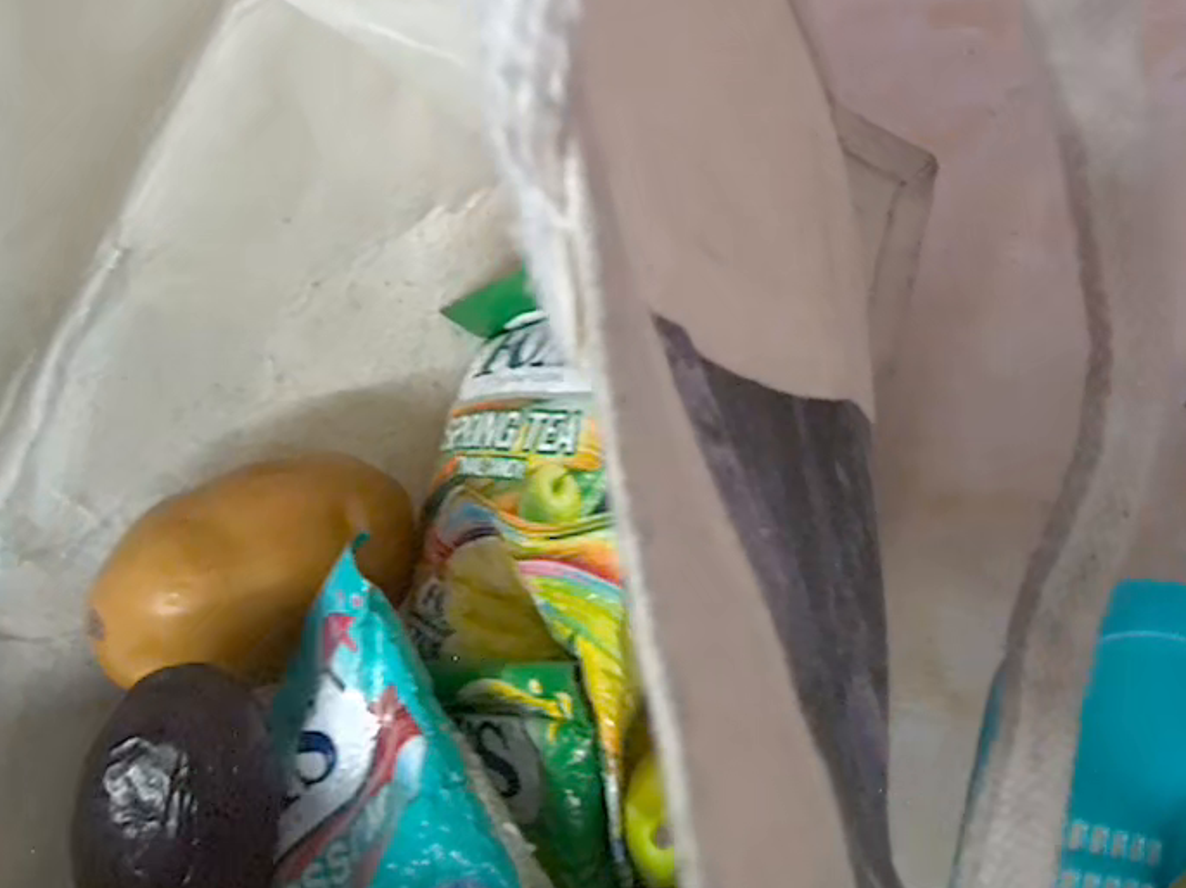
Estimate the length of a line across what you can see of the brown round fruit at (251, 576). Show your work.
Real size ≈ 4.8 cm
Endpoints: (209, 480), (288, 658)
Apparent size = √((288 - 209)² + (658 - 480)²) = 195 px
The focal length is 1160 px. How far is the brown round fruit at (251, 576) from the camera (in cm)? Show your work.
Depth = focal length · real size / apparent size = 1160 · 4.8 / 195 = 28.6 cm
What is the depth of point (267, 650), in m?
0.301
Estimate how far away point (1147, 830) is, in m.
0.306
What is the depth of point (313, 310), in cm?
31.4
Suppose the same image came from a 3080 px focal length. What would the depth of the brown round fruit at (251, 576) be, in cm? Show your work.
Depth = focal length · real size / apparent size = 3080 · 4.8 / 195 = 75.8 cm
